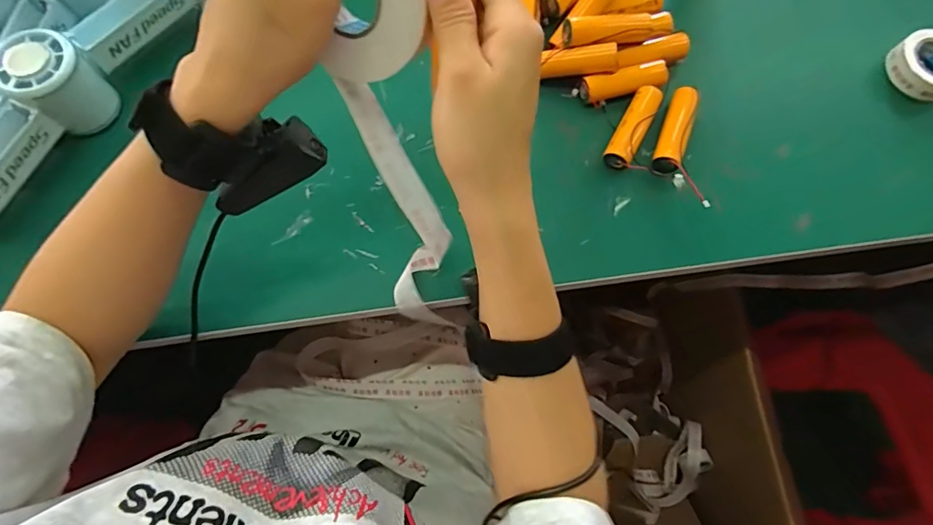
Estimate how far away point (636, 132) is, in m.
0.382
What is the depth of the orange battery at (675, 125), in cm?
39.5
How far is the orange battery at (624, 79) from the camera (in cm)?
40.4
